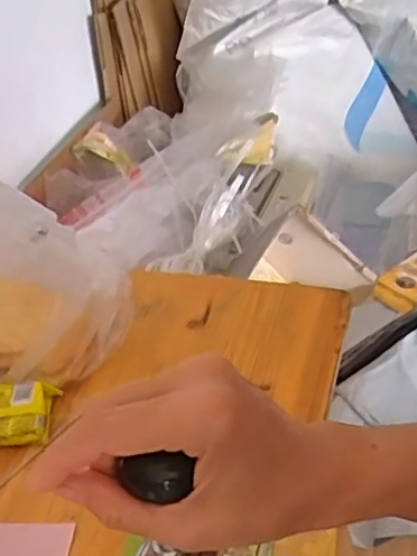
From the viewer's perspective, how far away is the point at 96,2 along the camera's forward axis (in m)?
1.617

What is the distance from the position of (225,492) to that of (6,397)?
393 mm

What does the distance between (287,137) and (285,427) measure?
4.262 ft

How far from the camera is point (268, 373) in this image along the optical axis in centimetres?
62.2

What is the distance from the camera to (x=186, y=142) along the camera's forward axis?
1.410 meters

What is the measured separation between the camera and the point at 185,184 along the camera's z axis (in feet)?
4.163

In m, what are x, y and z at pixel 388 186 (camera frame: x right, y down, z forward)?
(0.371, -0.186, 1.413)

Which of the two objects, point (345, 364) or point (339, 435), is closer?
point (339, 435)

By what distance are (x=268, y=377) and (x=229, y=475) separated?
1.200ft

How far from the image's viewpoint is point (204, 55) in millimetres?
1607

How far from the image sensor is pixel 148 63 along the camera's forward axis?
1.685 metres

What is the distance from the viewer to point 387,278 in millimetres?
1077

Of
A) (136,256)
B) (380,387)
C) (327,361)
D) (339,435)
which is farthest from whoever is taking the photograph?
(136,256)

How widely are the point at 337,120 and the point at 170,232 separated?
655 millimetres

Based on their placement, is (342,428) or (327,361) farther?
(327,361)

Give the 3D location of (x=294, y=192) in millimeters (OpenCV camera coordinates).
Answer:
(170, -165, 1367)

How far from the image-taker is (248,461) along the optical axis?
0.848ft

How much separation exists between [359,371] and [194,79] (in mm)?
886

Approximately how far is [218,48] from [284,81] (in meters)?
0.171

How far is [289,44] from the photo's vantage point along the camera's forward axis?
1.558 meters

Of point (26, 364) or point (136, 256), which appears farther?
point (136, 256)

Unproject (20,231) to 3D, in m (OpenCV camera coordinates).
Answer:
(-0.184, -0.043, 0.719)

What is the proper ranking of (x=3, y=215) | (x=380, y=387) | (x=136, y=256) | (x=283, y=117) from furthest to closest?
1. (x=283, y=117)
2. (x=136, y=256)
3. (x=380, y=387)
4. (x=3, y=215)
